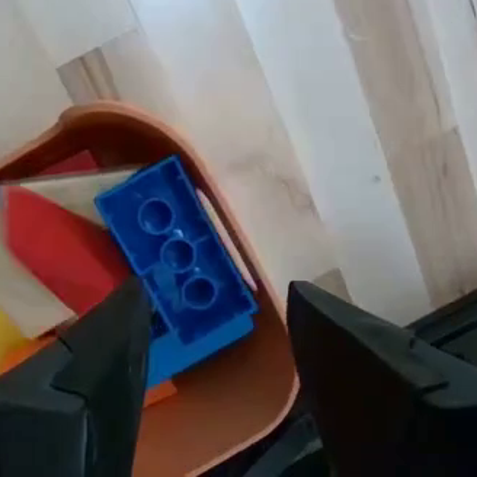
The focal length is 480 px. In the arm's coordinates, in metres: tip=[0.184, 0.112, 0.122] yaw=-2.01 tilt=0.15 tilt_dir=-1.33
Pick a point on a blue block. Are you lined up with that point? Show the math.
Blue block: pixel (150, 208)
Spot straight below the gripper: (190, 227)
Error right in the image ≈ -0.013 m
Error up in the image ≈ 0.007 m
Image right, in the arm's axes = (cos(yaw), sin(yaw)) = (cos(-2.01), sin(-2.01)) = (-0.425, -0.905)
Image up, in the arm's axes = (-sin(yaw), cos(yaw)) = (0.905, -0.425)
Move = error right × image right + error up × image up = -0.013 × (-0.425, -0.905) + 0.007 × (0.905, -0.425) = (0.012, 0.009) m
Goal = tip + move = (0.184, 0.112) + (0.012, 0.009) = (0.196, 0.121) m
Distance to move = √(0.012² + 0.009²) = 0.015 m
Lined up (within 0.02 m)? 0.015 < 0.02, so yes
